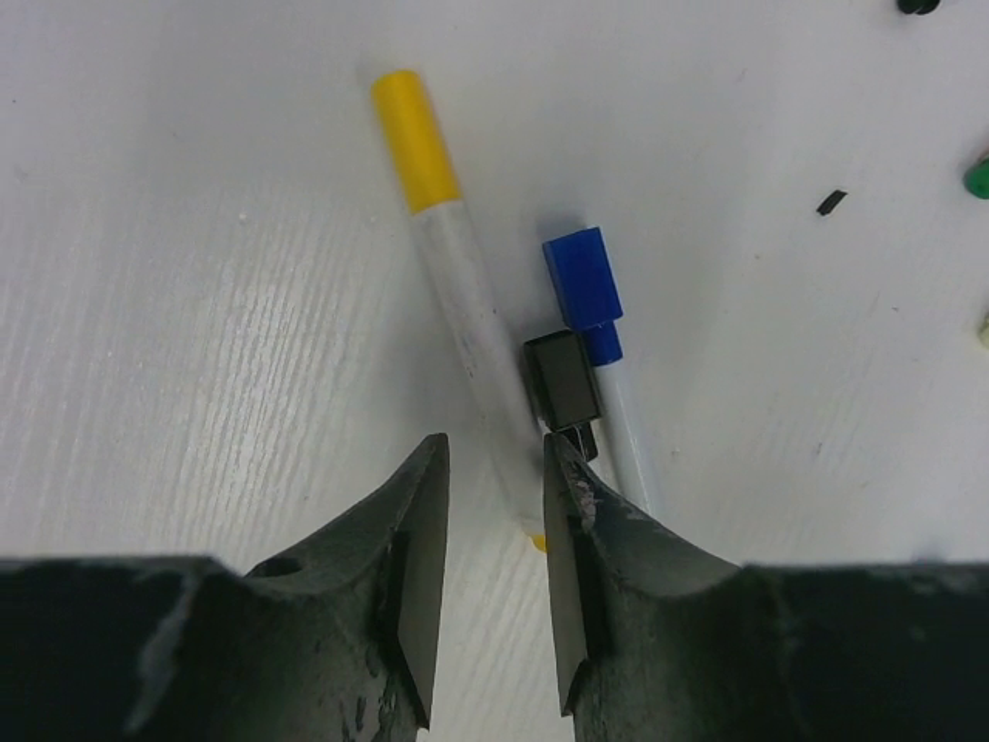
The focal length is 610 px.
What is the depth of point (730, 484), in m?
0.170
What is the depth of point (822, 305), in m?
0.166
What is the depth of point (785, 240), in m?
0.161
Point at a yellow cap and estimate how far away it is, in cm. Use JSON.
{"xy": [424, 166], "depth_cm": 13.9}
